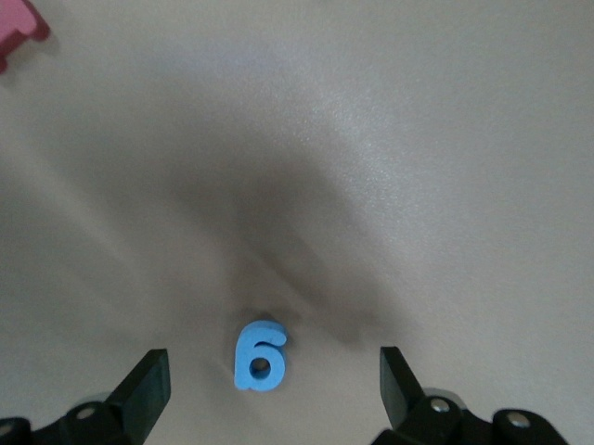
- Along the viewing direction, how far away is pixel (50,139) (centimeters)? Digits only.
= 15.5
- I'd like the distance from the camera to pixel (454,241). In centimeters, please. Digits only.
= 16.6
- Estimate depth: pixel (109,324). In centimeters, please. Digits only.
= 17.1
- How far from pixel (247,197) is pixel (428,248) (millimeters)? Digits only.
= 87
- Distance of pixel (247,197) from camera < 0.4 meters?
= Yes
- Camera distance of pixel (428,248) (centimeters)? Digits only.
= 16.7
